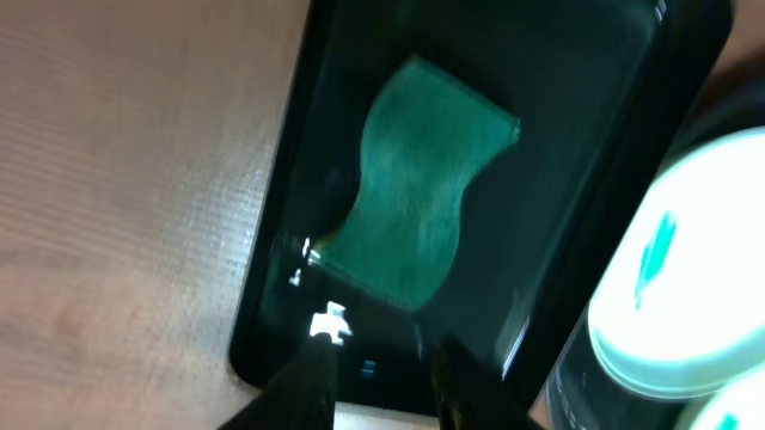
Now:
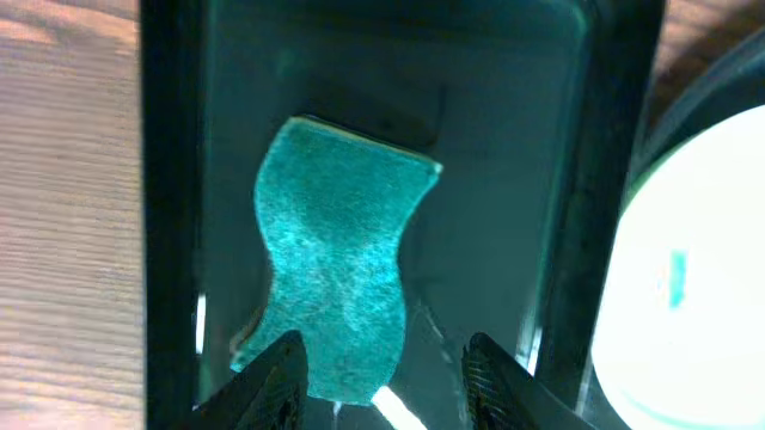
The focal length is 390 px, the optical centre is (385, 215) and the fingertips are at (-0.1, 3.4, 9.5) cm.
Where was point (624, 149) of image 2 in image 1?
[659, 151]
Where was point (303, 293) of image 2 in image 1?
[386, 211]
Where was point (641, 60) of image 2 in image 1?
[694, 76]
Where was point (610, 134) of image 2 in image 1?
[648, 136]
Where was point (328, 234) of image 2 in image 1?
[421, 166]
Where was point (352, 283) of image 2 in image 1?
[429, 210]
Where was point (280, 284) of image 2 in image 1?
[368, 200]
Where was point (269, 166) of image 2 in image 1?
[388, 92]
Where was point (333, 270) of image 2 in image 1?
[418, 196]
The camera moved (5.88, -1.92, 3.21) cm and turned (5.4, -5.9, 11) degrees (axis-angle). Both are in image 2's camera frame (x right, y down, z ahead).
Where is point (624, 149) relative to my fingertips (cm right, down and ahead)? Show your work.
Match in image 1: (659, 151)
Lens distortion: small
Corrected for the turn = (659, 151) rotated by (-5.4, 5.9, -11) degrees = (702, 126)
Disparity in x = 702 − 624 = 78 px
Pixels from centre = 702 − 385 = 317 px
Depth = (focal length × move right − pixels from centre × move ahead) ÷ disparity = (390 × 5.88 − 317 × 3.21) ÷ 78 = (2293.2 − 1017.57) ÷ 78 = 1275.63 ÷ 78 = 16.4 cm
Right of the camera = (x − centre x) × depth ÷ focal length = (624 − 385) × 16.4 ÷ 390 = 10.1 cm
Down from the camera = (y − centre y) × depth ÷ focal length = (149 − 215) × 16.4 ÷ 390 = -2.8 cm
From the fingertips = (right, down, depth) − fingertips = (10.1, -2.8, 16.4) − (-0.1, 3.4, 9.5) = (10.2, -6.2, 6.9) cm
If I closed now, would that point be between the fingertips? no
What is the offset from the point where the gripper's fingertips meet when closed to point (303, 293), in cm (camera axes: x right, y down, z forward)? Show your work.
Match in image 1: (386, 211)
Lens distortion: small
Corrected for the turn = (386, 211) rotated by (-5.4, 5.9, -11) degrees = (429, 244)
Disparity in x = 429 − 303 = 126 px
Pixels from centre = 429 − 385 = 44 px
Depth = (focal length × move right − pixels from centre × move ahead) ÷ disparity = (390 × 5.88 − 44 × 3.21) ÷ 126 = (2293.2 − 141.24) ÷ 126 = 2151.96 ÷ 126 = 17.1 cm
Right of the camera = (x − centre x) × depth ÷ focal length = (303 − 385) × 17.1 ÷ 390 = -3.6 cm
Down from the camera = (y − centre y) × depth ÷ focal length = (293 − 215) × 17.1 ÷ 390 = 3.4 cm
From the fingertips = (right, down, depth) − fingertips = (-3.6, 3.4, 17.1) − (-0.1, 3.4, 9.5) = (-3.5, 0.0, 7.6) cm
If I closed now, would that point be between the fingertips? no
